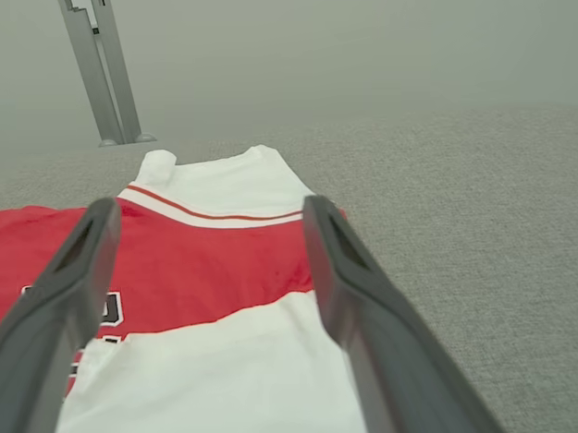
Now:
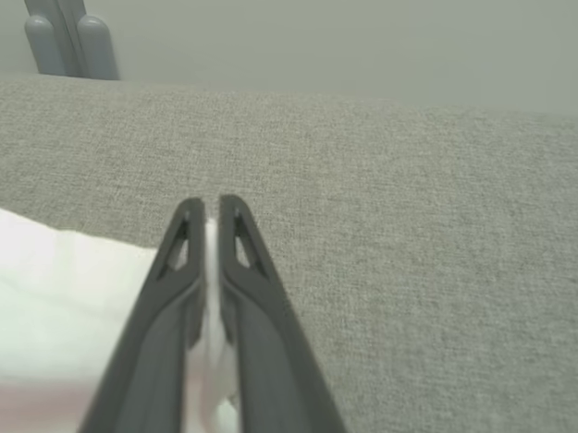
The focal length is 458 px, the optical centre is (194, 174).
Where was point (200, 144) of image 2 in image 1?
[254, 139]
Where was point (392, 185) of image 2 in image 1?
[354, 133]
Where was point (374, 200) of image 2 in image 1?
[346, 139]
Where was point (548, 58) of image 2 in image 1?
[460, 105]
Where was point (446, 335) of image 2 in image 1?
[388, 167]
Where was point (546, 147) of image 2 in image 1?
[431, 112]
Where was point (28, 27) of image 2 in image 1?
[101, 148]
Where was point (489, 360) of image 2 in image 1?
[409, 170]
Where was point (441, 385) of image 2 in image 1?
[389, 179]
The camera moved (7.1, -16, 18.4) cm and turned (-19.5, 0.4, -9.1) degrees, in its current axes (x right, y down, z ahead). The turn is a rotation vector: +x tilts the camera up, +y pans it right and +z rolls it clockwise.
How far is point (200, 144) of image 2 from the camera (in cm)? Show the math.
Same point in image 1: (254, 139)
Lens distortion: small
Corrected for the turn = (254, 139) rotated by (19.5, -0.4, 9.1) degrees = (274, -17)
Disparity in y = -17 - 144 = -161 px
Pixels from centre = -17 - 174 = -191 px
Depth = (focal length · move down - pixels from centre · move ahead) / disparity = (458 · (-16) - (-191) · 18.4) / (-161) = (-7328 - (-3514.4)) / (-161) = -3813.6 / (-161) = 23.7 cm
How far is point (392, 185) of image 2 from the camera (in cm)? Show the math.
Same point in image 1: (354, 133)
Lens distortion: small
Corrected for the turn = (354, 133) rotated by (19.5, -0.4, 9.1) degrees = (382, -6)
Disparity in y = -6 - 185 = -191 px
Pixels from centre = -6 - 174 = -180 px
Depth = (focal length · move down - pixels from centre · move ahead) / disparity = (458 · (-16) - (-180) · 18.4) / (-191) = (-7328 - (-3312)) / (-191) = -4016 / (-191) = 21.0 cm
